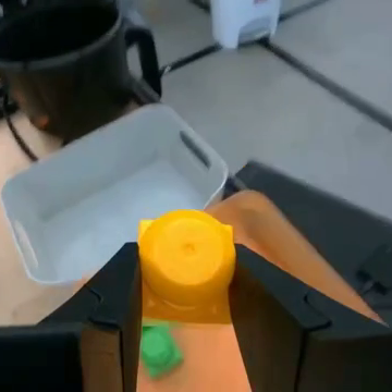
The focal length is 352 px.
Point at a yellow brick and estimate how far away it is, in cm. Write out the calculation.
Location: (184, 258)
Edges: (187, 210), (187, 322)
Span in the image = 322 - 210 = 112 px
Actual span ~ 3.0 cm
Distance = focal length * actual span / span in the image = 352 * 3.0 / 112 = 9.4 cm
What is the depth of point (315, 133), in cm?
151.3
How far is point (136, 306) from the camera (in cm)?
6.8
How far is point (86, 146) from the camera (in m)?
0.369
